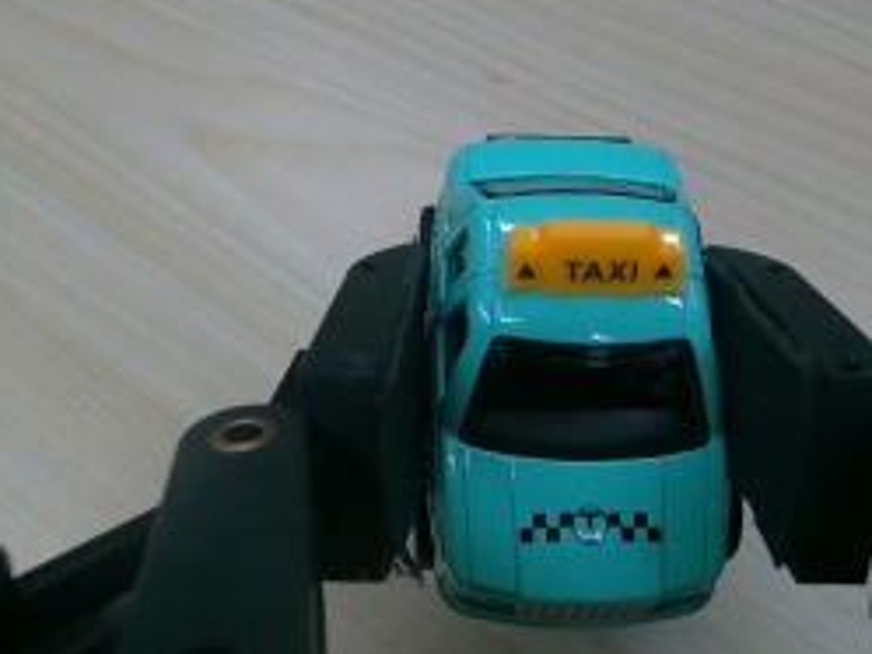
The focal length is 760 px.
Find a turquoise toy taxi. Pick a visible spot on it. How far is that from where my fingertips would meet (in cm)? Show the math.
Where the fingertips would meet: at (559, 299), depth ≈ 11.2 cm
Turquoise toy taxi: at (579, 501), depth ≈ 7.5 cm
Forward = object depth - fingertip depth = 7.5 - 11.2 = -3.7 cm
Right of the fingertips ≈ -0.1 cm
Down from the fingertips ≈ 1.8 cm
Total distance = √(forward² + right² + down²) = √((-3.7)² + (-0.1)² + 1.8²) = 4.1 cm
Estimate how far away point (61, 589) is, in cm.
6.2
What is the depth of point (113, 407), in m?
0.148
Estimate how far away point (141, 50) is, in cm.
20.2
